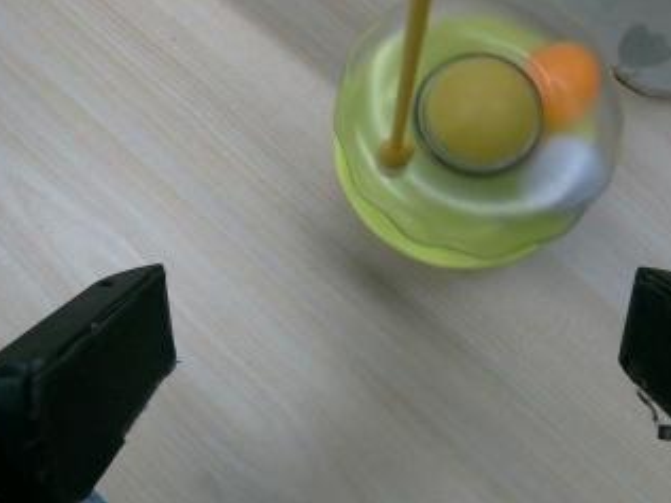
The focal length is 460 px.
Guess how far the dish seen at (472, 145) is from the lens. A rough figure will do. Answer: 123 mm
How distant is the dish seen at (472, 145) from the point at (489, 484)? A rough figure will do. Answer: 128 mm
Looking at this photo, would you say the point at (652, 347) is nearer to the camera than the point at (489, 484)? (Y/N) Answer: Y
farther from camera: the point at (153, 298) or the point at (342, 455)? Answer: The point at (342, 455)
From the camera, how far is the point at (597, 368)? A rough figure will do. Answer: 172 mm
